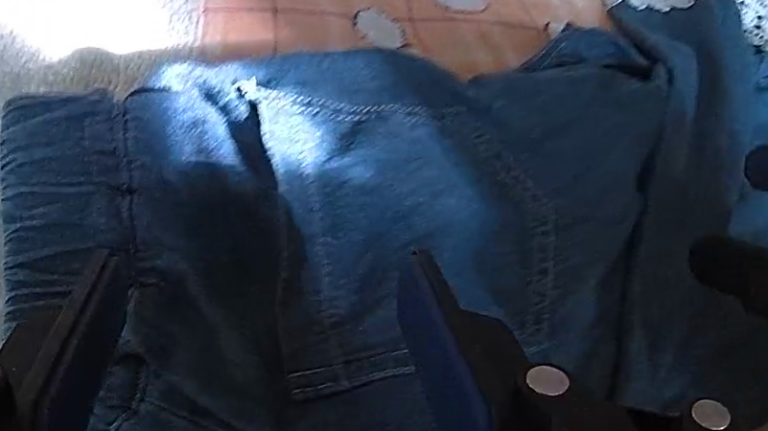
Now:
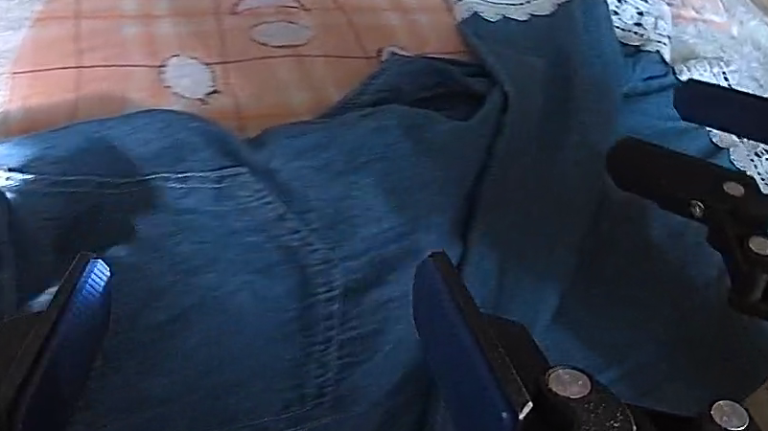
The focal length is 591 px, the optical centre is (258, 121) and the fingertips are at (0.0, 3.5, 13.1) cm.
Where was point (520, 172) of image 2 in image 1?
[686, 137]
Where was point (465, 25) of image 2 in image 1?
[616, 11]
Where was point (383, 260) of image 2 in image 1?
[585, 201]
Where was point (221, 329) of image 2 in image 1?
[455, 254]
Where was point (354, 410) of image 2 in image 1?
[566, 337]
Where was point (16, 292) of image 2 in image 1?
[270, 205]
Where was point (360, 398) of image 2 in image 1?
[570, 327]
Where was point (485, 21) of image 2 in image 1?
[632, 9]
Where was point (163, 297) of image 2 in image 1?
[406, 219]
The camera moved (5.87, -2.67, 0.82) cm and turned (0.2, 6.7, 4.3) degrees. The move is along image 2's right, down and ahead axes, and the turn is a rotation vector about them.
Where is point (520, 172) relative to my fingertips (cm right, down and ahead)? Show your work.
Same point in image 1: (686, 137)
Lens distortion: too large to triangulate
Estimated depth ≈ 23.0 cm
Right of the camera ≈ 11.0 cm
Down from the camera ≈ 2.1 cm
From the fingertips = (right, down, depth) - fingertips = (11.0, 2.1, 23.0) - (0.0, 3.5, 13.1) = (11.0, -1.4, 9.9) cm
If I closed now, would that point be between the fingertips? no
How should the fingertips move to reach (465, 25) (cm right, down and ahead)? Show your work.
Same point in image 1: (616, 11)
Lens distortion: too large to triangulate
Estimated depth ≈ 32.9 cm
Right of the camera ≈ 12.2 cm
Down from the camera ≈ -5.7 cm
From the fingertips = (right, down, depth) - fingertips = (12.2, -5.7, 32.9) - (0.0, 3.5, 13.1) = (12.2, -9.2, 19.8) cm
If I closed now, would that point be between the fingertips? no
